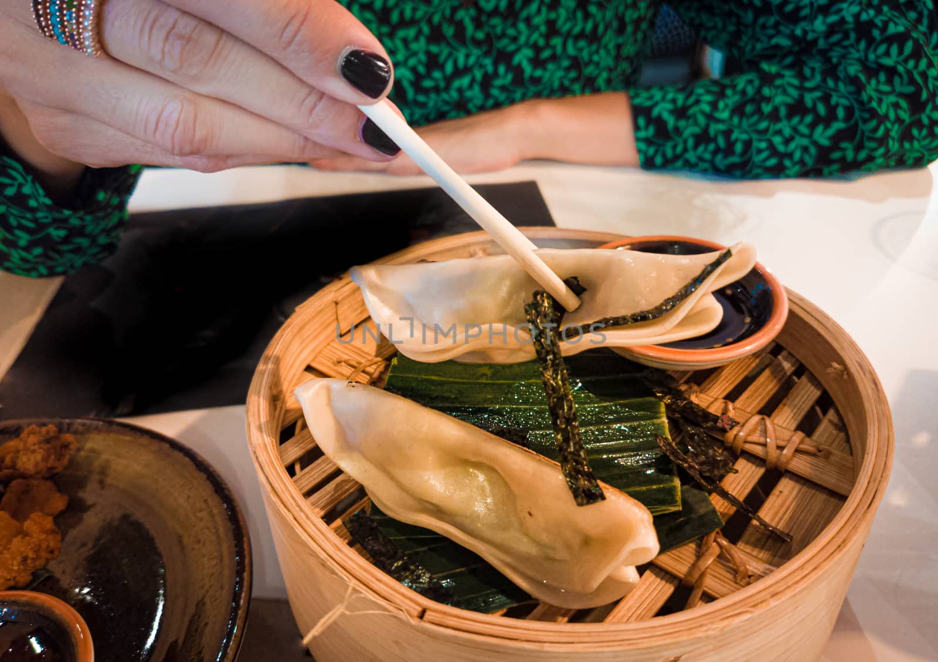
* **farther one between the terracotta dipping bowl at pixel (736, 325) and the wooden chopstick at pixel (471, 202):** the terracotta dipping bowl
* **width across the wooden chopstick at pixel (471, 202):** 0.006 m
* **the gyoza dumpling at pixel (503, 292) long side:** 0.124 m
